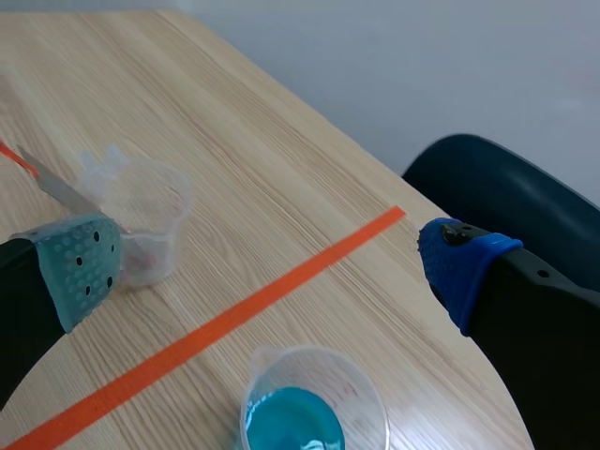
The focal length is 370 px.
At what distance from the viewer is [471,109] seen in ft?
3.477

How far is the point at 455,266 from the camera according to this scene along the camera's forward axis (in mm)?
98

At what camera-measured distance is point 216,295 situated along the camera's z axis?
1.169 ft

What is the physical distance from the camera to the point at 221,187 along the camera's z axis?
0.457m

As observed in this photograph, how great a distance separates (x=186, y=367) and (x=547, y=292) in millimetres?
296

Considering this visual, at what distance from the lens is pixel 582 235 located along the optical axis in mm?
520

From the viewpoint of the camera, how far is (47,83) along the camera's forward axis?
50.1 centimetres

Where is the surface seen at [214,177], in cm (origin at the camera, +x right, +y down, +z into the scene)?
(-11.6, -5.8, 46.7)

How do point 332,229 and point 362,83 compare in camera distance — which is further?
point 362,83

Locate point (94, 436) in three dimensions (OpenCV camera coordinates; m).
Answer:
(-0.150, 0.151, 0.256)

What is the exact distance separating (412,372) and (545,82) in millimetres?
1065

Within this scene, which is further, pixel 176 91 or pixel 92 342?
pixel 176 91

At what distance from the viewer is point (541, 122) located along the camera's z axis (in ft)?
3.799

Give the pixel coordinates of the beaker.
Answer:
(314, 412)

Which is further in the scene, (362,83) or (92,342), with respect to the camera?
(362,83)

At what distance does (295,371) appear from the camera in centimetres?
26.9

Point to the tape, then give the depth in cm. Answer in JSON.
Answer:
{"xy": [235, 314], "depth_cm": 34.8}

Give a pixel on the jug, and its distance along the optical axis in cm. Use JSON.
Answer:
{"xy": [142, 220], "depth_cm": 39.0}

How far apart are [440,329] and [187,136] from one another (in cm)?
40.6

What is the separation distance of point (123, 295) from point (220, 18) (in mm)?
707
